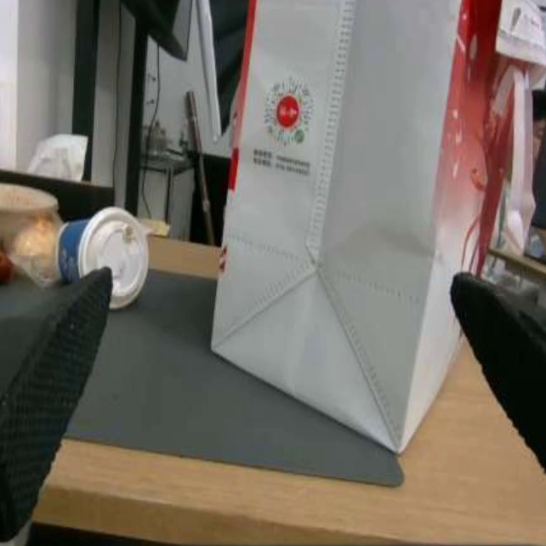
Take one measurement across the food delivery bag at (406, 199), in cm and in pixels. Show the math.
Physical size ≈ 28.9 cm
Edge pixels: (230, 181), (531, 213)
Apparent size = √((531 - 230)² + (213 - 181)²) = 303 px
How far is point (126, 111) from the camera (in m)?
1.36
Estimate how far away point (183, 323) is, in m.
0.47
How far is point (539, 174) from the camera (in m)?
1.20
